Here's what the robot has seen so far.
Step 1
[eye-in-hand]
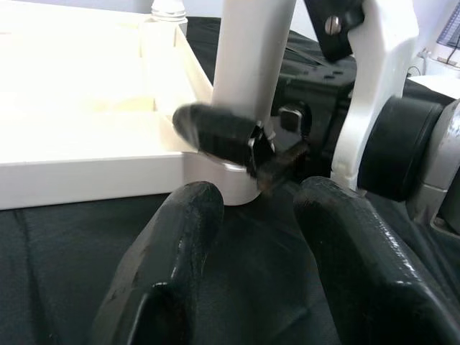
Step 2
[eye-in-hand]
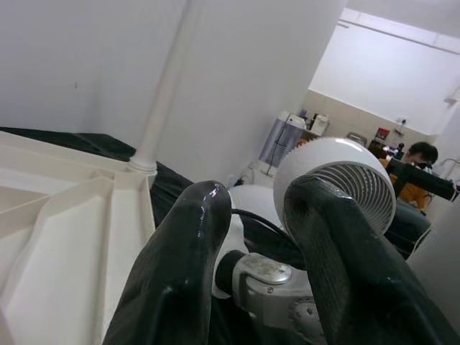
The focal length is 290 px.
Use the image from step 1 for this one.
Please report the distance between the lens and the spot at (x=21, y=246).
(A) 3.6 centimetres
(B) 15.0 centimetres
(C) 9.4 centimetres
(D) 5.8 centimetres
(B)
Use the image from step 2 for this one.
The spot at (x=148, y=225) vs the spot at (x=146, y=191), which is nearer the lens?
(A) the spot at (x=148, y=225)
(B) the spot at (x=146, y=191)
(A)
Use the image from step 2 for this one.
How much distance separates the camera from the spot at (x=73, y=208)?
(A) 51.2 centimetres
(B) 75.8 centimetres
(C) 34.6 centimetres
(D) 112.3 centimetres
(C)
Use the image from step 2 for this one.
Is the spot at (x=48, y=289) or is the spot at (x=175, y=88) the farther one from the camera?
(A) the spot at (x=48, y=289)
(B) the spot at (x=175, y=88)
(B)
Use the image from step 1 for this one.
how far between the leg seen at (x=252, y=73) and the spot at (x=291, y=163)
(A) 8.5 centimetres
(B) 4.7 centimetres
(B)
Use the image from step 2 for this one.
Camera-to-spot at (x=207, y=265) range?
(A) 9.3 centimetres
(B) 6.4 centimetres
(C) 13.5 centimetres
(B)
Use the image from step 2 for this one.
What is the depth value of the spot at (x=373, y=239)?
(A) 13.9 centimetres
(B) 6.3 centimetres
(B)
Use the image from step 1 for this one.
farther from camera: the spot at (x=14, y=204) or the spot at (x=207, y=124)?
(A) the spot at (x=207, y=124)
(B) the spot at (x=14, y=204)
(B)
